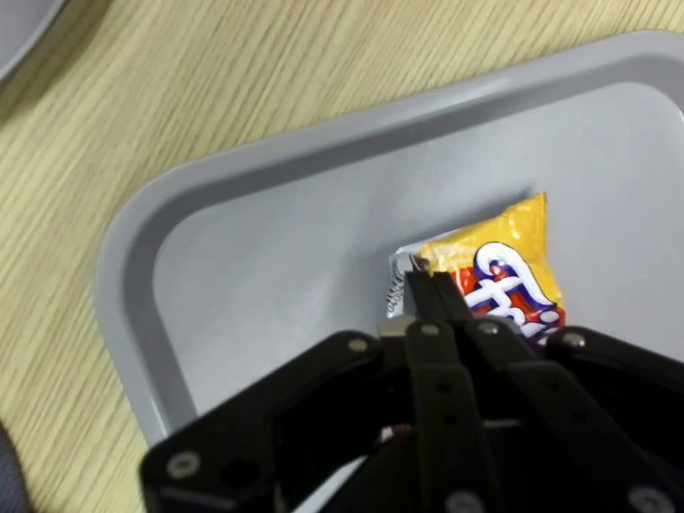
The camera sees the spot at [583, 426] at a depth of 8.9 centimeters.
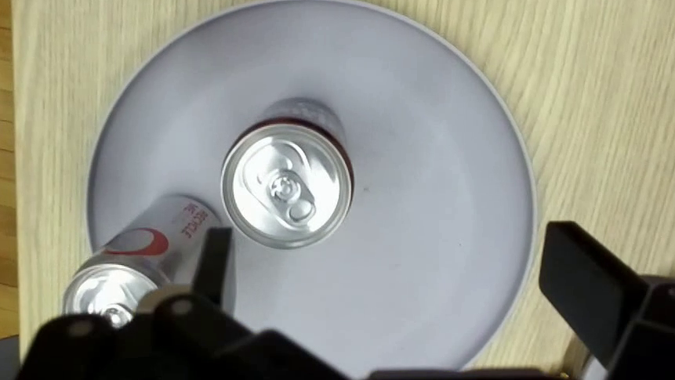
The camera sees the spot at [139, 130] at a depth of 32.9 centimeters.
